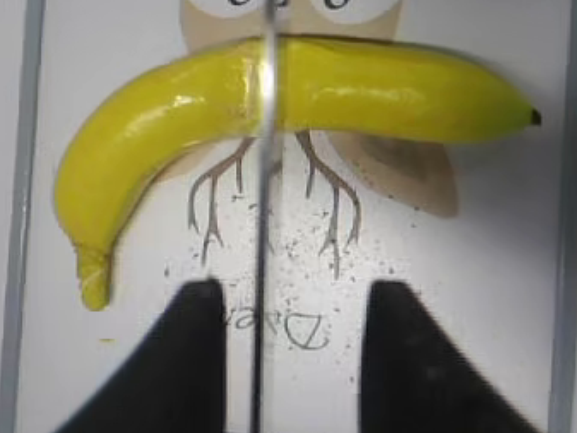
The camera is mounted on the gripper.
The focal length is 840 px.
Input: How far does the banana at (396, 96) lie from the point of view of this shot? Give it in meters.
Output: 0.285
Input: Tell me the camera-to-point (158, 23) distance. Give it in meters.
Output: 0.329
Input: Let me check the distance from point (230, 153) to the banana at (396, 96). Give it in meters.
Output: 0.076
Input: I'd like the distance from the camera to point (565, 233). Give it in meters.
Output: 0.314
